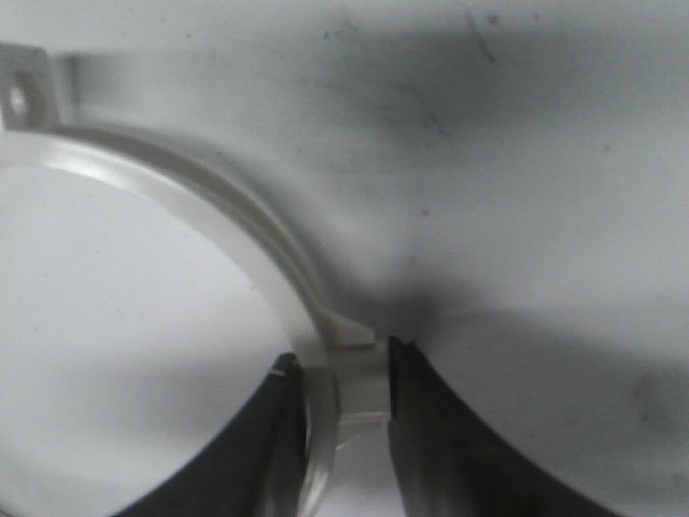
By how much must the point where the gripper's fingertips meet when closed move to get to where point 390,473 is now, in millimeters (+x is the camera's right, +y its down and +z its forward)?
(10, 27, 22)

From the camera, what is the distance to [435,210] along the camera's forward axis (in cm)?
12.4

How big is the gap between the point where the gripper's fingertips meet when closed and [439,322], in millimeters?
28

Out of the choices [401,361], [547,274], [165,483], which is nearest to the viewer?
[165,483]

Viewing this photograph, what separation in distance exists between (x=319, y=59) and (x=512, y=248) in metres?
0.062

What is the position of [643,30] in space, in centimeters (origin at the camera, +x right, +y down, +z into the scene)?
(6.4, -4.6, 11.4)

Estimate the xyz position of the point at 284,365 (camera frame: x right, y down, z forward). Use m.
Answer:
(-0.011, 0.023, 0.104)

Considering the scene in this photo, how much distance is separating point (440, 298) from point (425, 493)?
0.174ft

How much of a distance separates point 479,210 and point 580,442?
6.5cm

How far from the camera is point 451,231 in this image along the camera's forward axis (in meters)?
0.125

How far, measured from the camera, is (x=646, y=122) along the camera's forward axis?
0.387 feet

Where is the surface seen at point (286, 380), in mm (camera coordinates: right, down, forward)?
(-10, 25, 97)

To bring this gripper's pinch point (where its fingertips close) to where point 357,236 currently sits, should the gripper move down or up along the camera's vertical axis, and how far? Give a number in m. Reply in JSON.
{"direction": "up", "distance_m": 0.034}

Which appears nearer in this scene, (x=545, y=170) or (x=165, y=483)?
(x=165, y=483)

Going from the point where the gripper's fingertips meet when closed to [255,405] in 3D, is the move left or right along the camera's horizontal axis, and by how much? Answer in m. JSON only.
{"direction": "left", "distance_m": 0.017}

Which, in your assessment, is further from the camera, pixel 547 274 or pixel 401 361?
pixel 547 274

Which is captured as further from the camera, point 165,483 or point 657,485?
point 657,485

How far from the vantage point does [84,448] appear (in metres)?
0.142

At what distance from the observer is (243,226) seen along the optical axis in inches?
4.05

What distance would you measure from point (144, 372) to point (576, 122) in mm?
120

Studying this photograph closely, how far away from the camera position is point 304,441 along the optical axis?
106mm

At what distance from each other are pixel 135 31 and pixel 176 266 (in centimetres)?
5.4

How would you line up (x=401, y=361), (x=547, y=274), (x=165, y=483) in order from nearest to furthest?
(x=165, y=483) → (x=401, y=361) → (x=547, y=274)

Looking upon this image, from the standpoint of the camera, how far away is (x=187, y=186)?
0.333 feet

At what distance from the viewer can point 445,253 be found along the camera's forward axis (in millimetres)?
126

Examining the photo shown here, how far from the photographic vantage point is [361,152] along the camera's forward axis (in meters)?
0.122

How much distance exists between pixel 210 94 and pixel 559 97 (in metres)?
0.078
